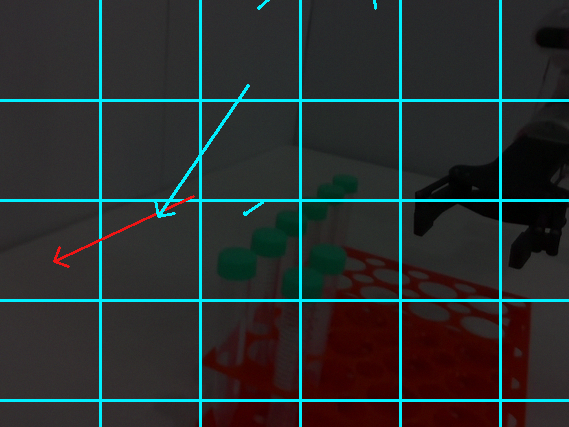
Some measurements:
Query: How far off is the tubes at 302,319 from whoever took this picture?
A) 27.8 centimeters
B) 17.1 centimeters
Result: A) 27.8 centimeters
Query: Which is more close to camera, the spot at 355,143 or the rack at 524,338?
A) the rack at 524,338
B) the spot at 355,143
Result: A) the rack at 524,338
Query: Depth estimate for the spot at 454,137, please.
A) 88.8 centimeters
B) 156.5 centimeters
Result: A) 88.8 centimeters
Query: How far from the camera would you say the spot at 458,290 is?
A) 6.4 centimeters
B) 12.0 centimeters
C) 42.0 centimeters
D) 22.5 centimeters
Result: C) 42.0 centimeters
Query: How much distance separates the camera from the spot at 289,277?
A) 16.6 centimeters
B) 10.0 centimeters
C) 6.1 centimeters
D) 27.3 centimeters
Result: D) 27.3 centimeters
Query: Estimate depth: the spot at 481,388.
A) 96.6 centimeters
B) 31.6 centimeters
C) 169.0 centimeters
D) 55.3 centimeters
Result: B) 31.6 centimeters
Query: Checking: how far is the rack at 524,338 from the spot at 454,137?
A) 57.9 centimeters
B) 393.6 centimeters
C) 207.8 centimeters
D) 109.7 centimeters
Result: A) 57.9 centimeters
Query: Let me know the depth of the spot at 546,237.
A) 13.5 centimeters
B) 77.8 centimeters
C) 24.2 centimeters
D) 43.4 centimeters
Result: D) 43.4 centimeters
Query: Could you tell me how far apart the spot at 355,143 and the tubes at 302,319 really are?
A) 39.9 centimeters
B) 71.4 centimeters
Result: B) 71.4 centimeters
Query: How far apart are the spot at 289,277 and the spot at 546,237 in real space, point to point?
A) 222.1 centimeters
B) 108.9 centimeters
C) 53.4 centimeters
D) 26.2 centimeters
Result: D) 26.2 centimeters
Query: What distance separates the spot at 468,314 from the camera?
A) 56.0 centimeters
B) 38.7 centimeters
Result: B) 38.7 centimeters
